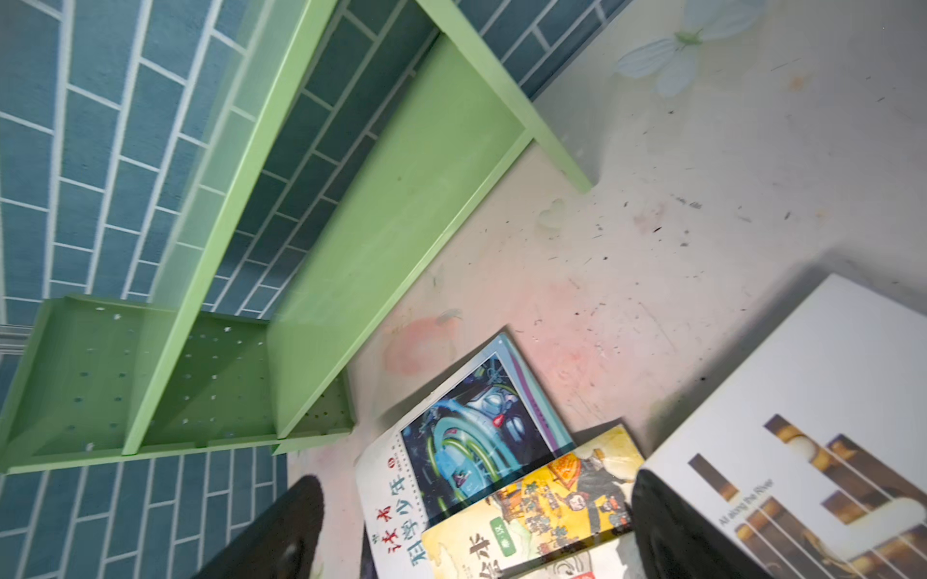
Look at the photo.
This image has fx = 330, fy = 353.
- the book at (x=484, y=429) forward offset from the gripper tips along the approach axis (millimeters): 194
- L/R of the book at (x=484, y=429) w.r.t. gripper: right
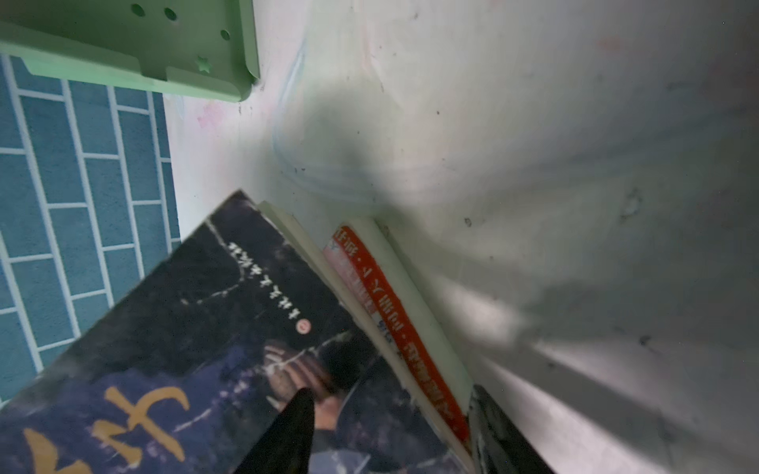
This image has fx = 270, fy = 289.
- L/R of the black book w.r.t. gripper: left
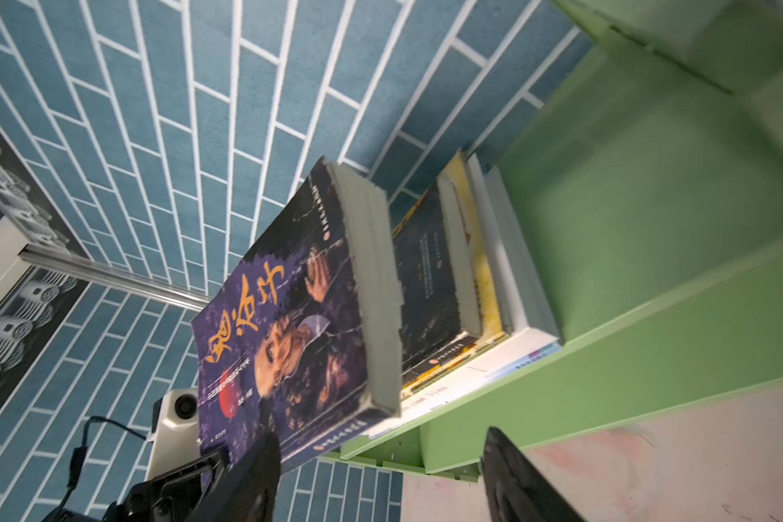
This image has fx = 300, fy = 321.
- L/R of the purple book w.r.t. gripper: left
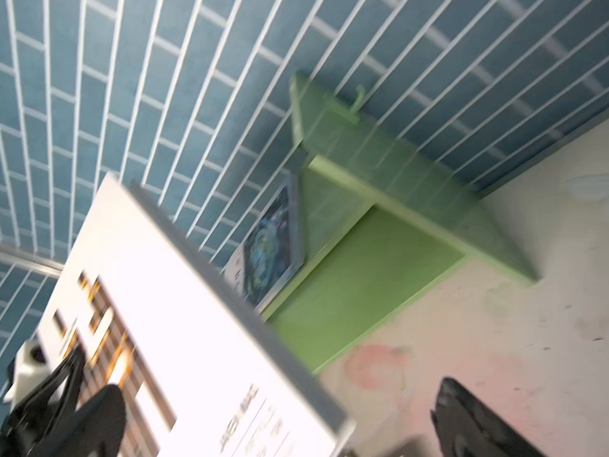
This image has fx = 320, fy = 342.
- L/R of the large white book w.r.t. gripper: left
